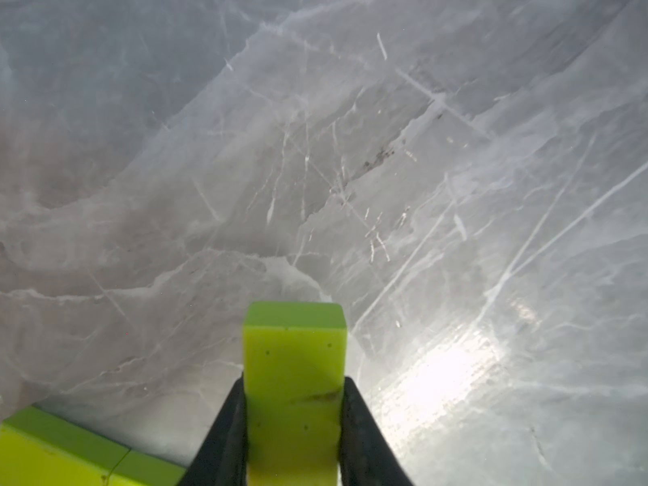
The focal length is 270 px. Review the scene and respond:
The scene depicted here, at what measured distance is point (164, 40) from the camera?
4.78 inches

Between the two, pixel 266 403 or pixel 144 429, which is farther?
pixel 144 429

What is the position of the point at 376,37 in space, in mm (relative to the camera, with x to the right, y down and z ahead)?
(22, -85, 122)

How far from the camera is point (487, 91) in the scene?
0.124 metres

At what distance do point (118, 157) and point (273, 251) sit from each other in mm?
88

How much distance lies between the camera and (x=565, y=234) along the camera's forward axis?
0.126 metres

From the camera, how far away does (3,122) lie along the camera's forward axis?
122 mm

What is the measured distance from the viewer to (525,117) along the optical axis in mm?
124

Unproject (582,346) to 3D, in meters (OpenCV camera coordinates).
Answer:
(0.108, 0.041, 0.128)

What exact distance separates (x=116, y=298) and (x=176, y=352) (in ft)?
0.129

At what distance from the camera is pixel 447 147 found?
124 mm

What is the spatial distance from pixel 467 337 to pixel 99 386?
17.8 centimetres

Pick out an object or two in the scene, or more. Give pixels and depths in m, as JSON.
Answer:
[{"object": "lime-green block", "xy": [293, 370], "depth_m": 0.083}]

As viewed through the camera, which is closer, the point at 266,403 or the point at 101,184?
the point at 266,403

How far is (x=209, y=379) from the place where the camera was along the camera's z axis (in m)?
0.126

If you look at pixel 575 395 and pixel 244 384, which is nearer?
pixel 244 384

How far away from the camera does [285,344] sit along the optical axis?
0.082 meters

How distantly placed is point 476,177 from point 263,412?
121mm
